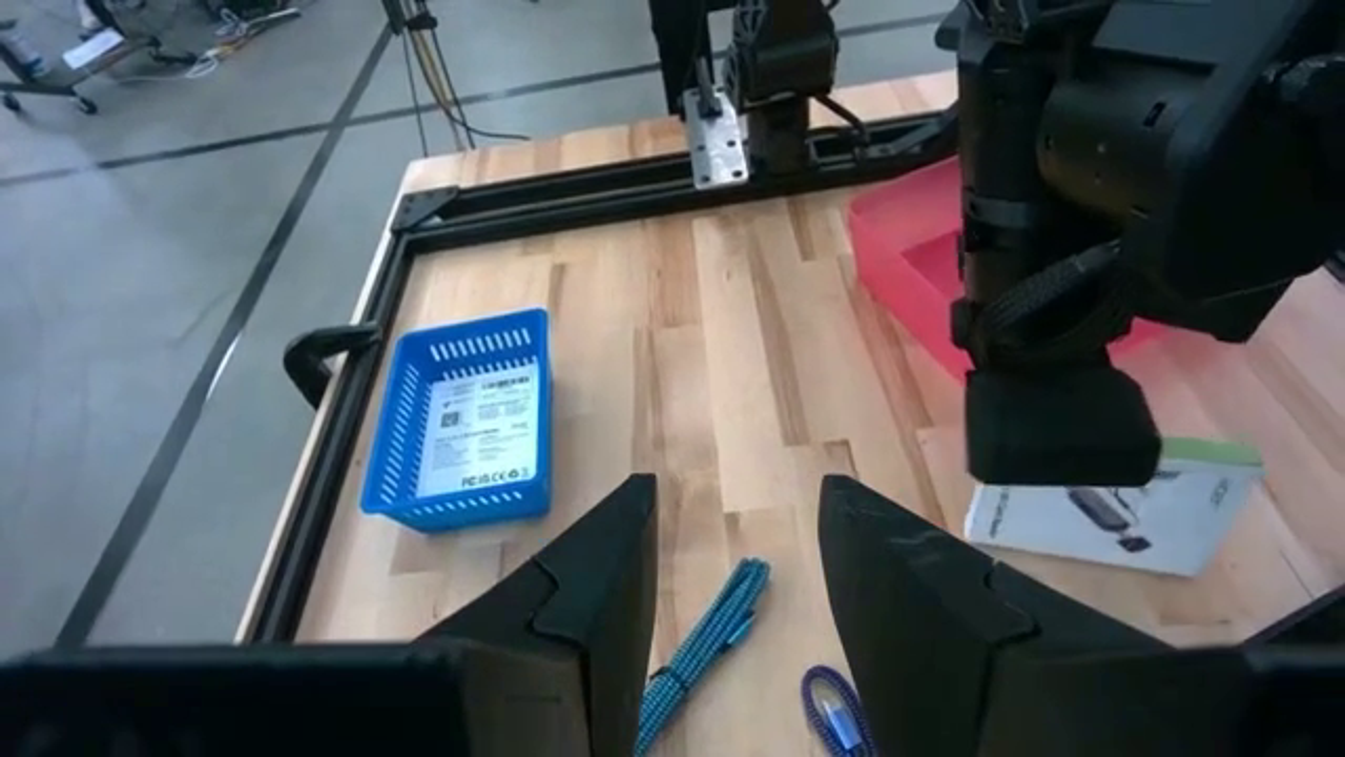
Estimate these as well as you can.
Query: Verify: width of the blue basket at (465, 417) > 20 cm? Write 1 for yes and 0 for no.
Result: 0
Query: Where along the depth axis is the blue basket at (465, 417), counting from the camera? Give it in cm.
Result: 49.5 cm.
